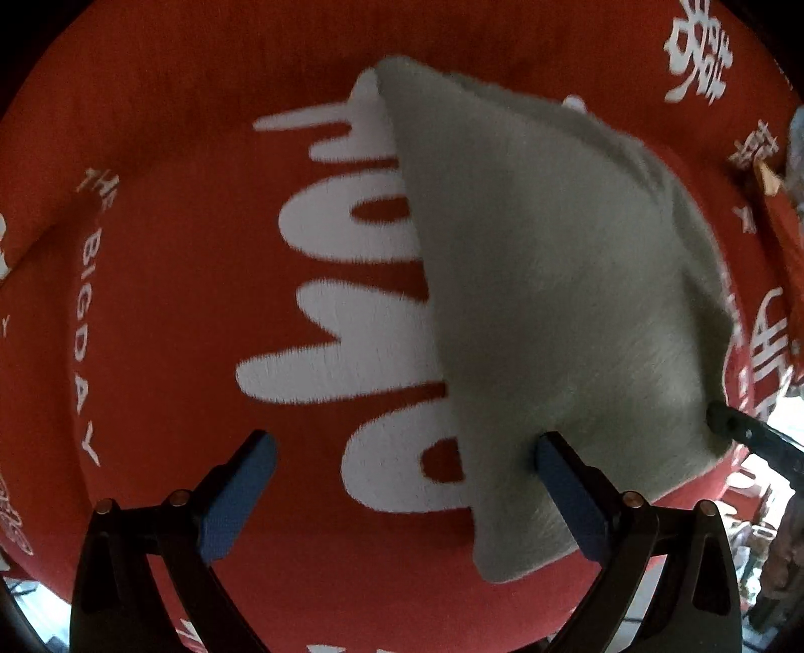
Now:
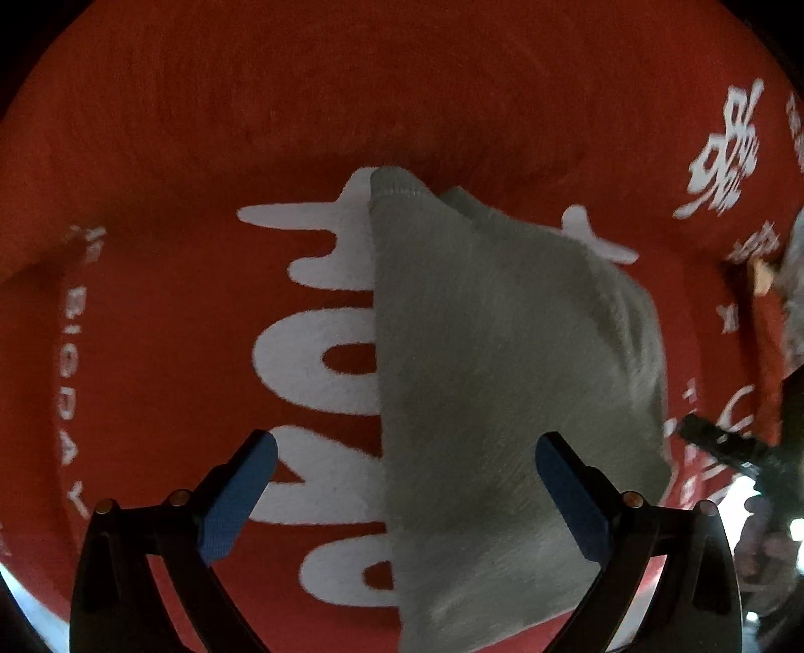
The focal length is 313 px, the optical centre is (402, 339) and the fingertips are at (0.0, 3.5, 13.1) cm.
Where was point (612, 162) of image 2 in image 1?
[591, 45]
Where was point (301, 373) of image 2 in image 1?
[329, 231]
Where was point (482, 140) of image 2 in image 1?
[470, 30]
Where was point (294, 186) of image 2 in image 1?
[305, 92]
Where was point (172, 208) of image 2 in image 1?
[186, 136]
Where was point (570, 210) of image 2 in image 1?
[568, 101]
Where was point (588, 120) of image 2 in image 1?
[557, 6]
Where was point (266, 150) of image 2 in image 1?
[276, 61]
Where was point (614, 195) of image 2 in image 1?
[603, 80]
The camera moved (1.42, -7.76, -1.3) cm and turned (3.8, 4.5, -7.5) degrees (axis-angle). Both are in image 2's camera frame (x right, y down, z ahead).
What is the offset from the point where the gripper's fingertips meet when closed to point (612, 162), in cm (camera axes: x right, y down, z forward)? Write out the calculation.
Match in image 1: (591, 45)
Lens distortion: too large to triangulate
Estimated depth ≈ 17.2 cm
Right of the camera ≈ 16.2 cm
Down from the camera ≈ -13.6 cm
Offset = (right, down, depth) - fingertips = (16.2, -13.6, 17.2) - (0.0, 3.5, 13.1) = (16.2, -17.1, 4.1) cm
Between the fingers? no
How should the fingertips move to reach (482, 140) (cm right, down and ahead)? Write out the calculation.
Match in image 1: (470, 30)
Lens distortion: too large to triangulate
Estimated depth ≈ 16.8 cm
Right of the camera ≈ 5.1 cm
Down from the camera ≈ -12.8 cm
Offset = (right, down, depth) - fingertips = (5.1, -12.8, 16.8) - (0.0, 3.5, 13.1) = (5.1, -16.3, 3.7) cm
Between the fingers? no
